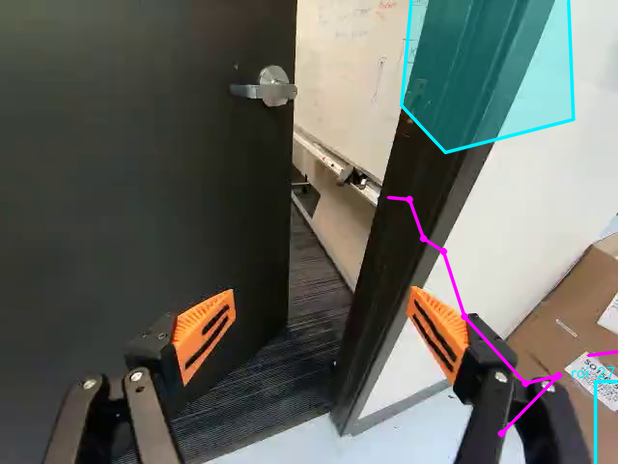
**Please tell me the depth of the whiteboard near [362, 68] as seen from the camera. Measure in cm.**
87.6

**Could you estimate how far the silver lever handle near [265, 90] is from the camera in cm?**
46.1

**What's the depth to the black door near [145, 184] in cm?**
42.2

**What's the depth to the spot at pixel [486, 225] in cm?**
37.1

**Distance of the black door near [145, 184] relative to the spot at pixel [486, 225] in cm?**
60.2

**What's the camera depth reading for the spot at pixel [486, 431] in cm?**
8.1

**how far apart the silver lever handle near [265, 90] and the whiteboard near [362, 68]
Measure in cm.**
61.5

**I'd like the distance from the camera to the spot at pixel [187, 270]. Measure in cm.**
56.5

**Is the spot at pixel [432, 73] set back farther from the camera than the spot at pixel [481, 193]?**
no

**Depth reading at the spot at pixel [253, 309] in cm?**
82.8

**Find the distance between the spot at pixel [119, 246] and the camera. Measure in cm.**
43.1

